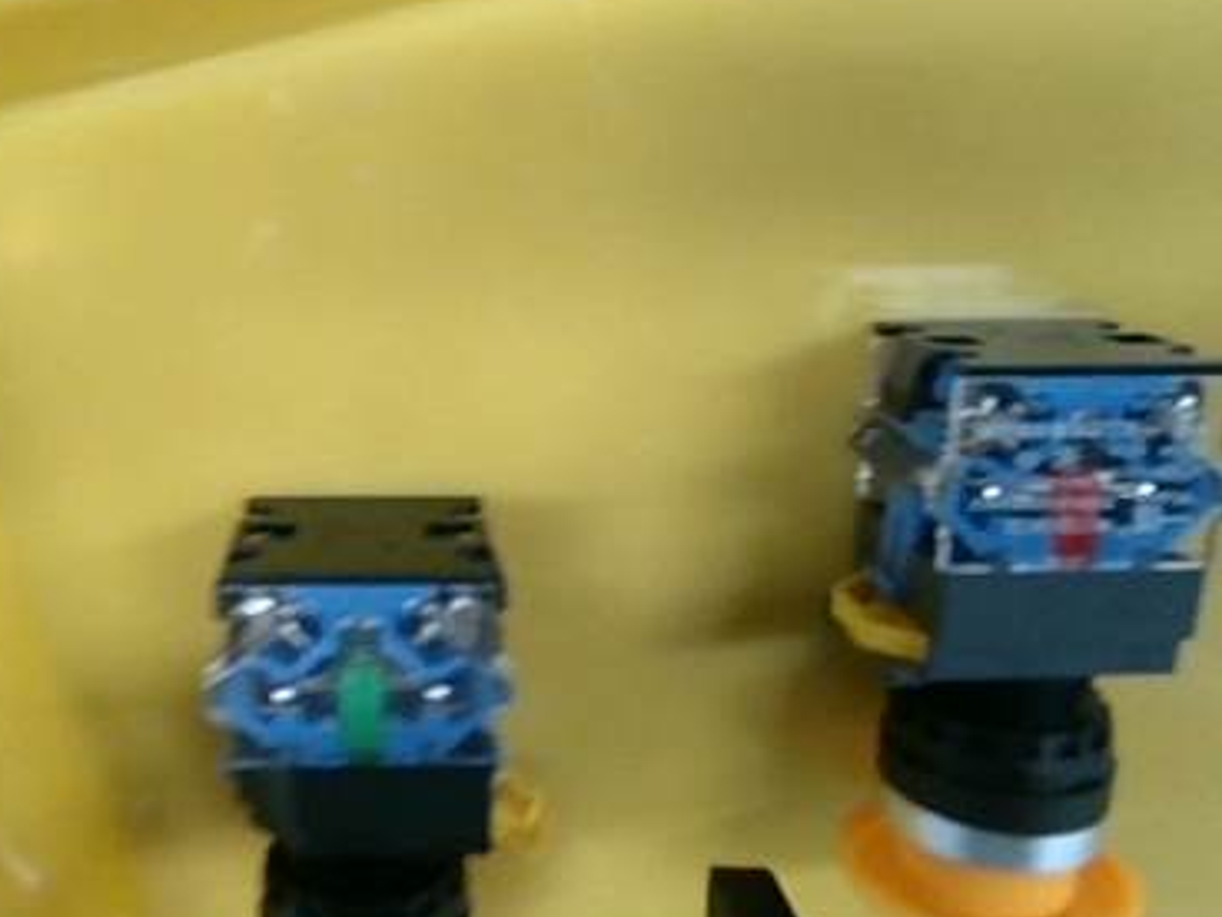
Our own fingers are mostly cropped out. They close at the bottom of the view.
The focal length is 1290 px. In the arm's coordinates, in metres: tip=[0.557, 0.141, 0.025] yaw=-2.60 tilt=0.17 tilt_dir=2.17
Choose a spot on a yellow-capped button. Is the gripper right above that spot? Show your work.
Yellow-capped button: pixel (363, 782)
Spot straight below the gripper: (352, 901)
Offset right in the picture ~ 0.003 m
Offset up in the picture ~ 0.018 m
Picture right, in the arm's axes = (cos(yaw), sin(yaw)) = (cos(-2.60), sin(-2.60)) = (-0.857, -0.516)
Picture up, in the arm's axes = (-sin(yaw), cos(yaw)) = (0.516, -0.857)
Move = offset right * picture right + offset up * picture up = 0.003 * (-0.857, -0.516) + 0.018 * (0.516, -0.857) = (0.007, -0.017) m
Target = tip + move = (0.557, 0.141) + (0.007, -0.017) = (0.564, 0.124) m
Length of the move = sqrt(0.007**2 + (-0.017)**2) = 0.018 m
Lined up (within 0.02 m)? 0.018 < 0.02, so yes
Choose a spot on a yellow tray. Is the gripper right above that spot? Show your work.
Yellow tray: pixel (698, 61)
Spot straight below the gripper: (352, 901)
Offset right in the picture ~ 0.046 m
Offset up in the picture ~ 0.102 m
Picture right, in the arm's axes = (cos(yaw), sin(yaw)) = (cos(-2.60), sin(-2.60)) = (-0.857, -0.516)
Picture up, in the arm's axes = (-sin(yaw), cos(yaw)) = (0.516, -0.857)
Move = offset right * picture right + offset up * picture up = 0.046 * (-0.857, -0.516) + 0.102 * (0.516, -0.857) = (0.013, -0.111) m
Target = tip + move = (0.557, 0.141) + (0.013, -0.111) = (0.570, 0.030) m
Length of the move = sqrt(0.013**2 + (-0.111)**2) = 0.112 m
Lined up (within 0.02 m)? 0.112 >= 0.02, so no
